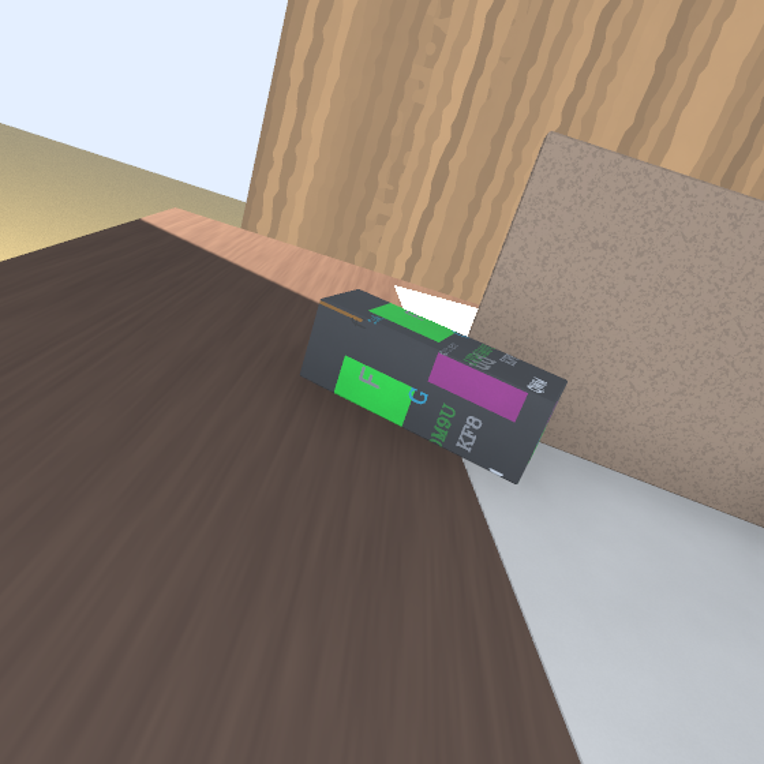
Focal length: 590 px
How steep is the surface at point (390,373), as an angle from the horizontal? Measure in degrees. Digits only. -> 90
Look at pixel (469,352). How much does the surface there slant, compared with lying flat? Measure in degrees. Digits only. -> 0
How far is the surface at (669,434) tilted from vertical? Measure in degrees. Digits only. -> 0
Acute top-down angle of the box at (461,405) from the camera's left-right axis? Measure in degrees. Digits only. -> 25
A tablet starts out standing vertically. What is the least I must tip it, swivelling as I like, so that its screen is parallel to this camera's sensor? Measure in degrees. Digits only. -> 23
